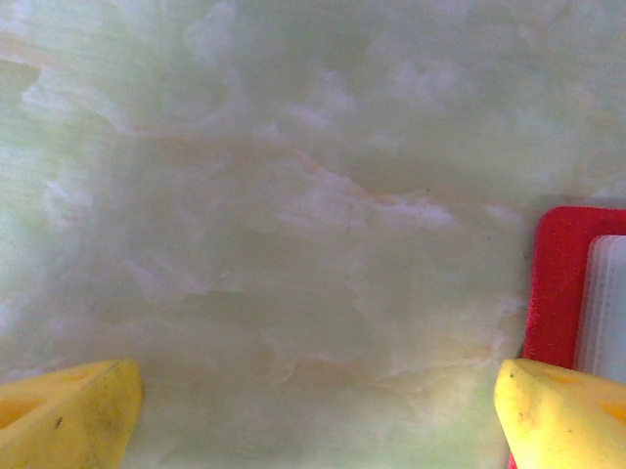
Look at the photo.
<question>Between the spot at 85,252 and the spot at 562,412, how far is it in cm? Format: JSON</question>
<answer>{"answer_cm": 10.6}</answer>
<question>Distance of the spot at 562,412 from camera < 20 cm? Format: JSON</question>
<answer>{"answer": true}</answer>
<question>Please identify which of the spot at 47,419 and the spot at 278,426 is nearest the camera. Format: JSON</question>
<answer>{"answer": "spot at 47,419"}</answer>
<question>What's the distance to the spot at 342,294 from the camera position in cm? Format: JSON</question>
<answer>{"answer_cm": 9.4}</answer>
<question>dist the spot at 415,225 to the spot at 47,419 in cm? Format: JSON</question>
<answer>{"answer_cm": 8.2}</answer>
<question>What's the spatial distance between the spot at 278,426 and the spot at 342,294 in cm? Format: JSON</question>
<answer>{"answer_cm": 3.7}</answer>
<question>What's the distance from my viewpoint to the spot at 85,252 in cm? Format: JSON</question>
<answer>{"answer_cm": 9.2}</answer>
